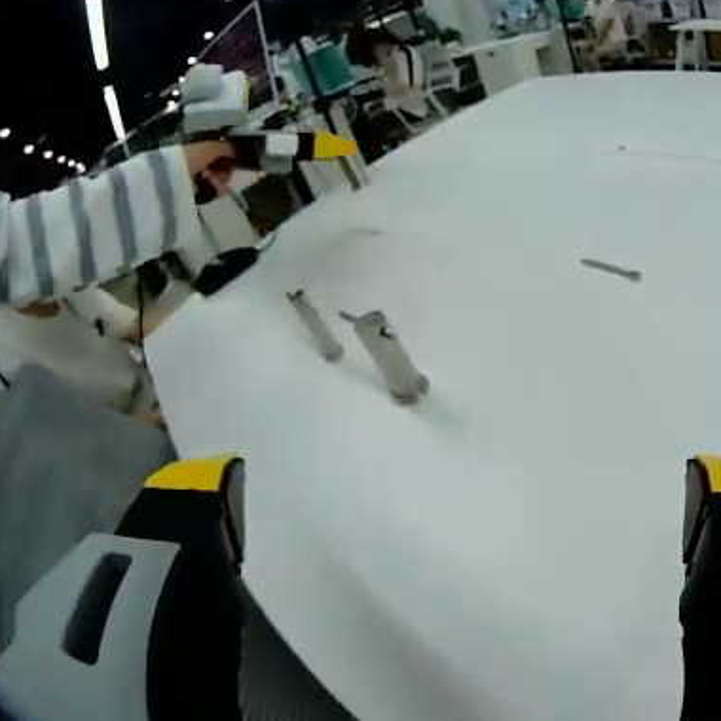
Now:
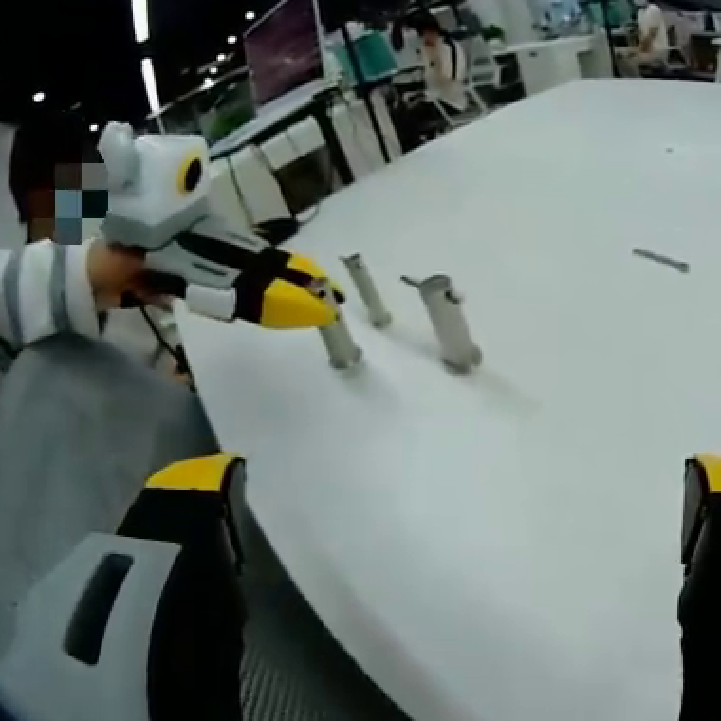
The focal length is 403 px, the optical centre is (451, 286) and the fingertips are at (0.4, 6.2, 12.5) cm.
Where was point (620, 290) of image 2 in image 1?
[568, 305]
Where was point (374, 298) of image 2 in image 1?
[323, 331]
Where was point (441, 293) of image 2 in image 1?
[376, 329]
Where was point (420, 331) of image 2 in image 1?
[365, 364]
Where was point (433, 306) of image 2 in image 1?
[370, 342]
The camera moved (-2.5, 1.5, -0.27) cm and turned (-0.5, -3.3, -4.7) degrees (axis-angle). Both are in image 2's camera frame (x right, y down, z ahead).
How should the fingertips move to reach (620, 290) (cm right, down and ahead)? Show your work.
Same point in image 1: (568, 305)
Lens distortion: too large to triangulate
Depth: about 28.0 cm
Right of the camera: about 12.5 cm
Down from the camera: about 0.2 cm
From the fingertips = (right, down, depth) - fingertips = (12.5, 0.2, 28.0) - (0.4, 6.2, 12.5) = (12.1, -6.0, 15.5) cm
Would the fingertips close on that exact spot? no
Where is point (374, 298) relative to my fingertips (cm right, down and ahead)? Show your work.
Same point in image 1: (323, 331)
Lens distortion: too large to triangulate
Depth: about 31.1 cm
Right of the camera = (x - centre x) * depth / focal length = (374 - 451) * 31.1 / 403 = -5.9 cm
Down from the camera = (y - centre y) * depth / focal length = (298 - 286) * 31.1 / 403 = 0.9 cm
From the fingertips = (right, down, depth) - fingertips = (-5.9, 0.9, 31.1) - (0.4, 6.2, 12.5) = (-6.3, -5.3, 18.6) cm
Would the fingertips close on that exact spot? no
